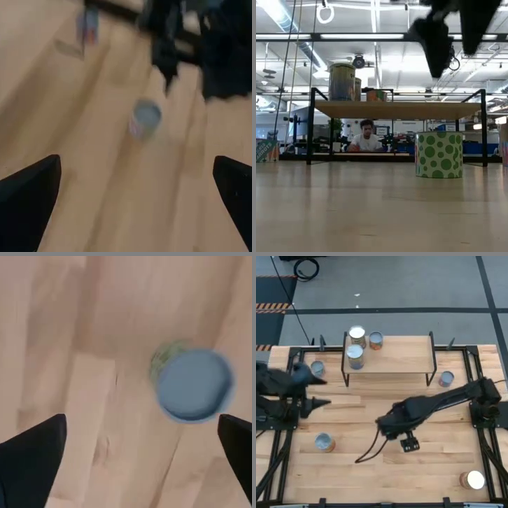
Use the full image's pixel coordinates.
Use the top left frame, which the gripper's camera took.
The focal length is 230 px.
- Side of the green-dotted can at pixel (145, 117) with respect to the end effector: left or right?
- Right
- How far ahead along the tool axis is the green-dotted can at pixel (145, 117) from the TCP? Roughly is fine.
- 36 cm
